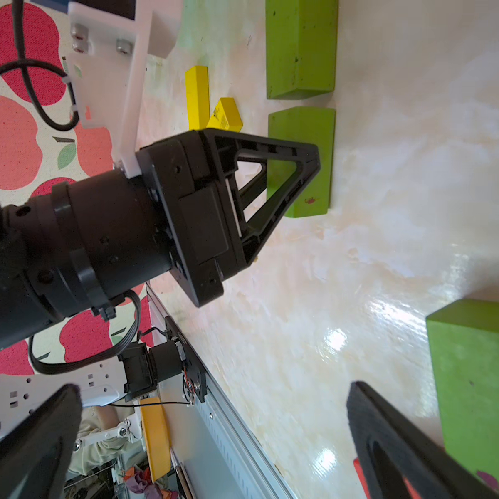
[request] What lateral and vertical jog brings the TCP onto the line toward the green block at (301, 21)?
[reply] Right by 0.048 m and up by 0.120 m.
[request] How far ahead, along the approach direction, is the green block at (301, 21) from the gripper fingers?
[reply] About 0.122 m.
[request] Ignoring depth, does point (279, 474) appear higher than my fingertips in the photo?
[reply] No.
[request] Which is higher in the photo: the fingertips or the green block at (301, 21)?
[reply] The green block at (301, 21).
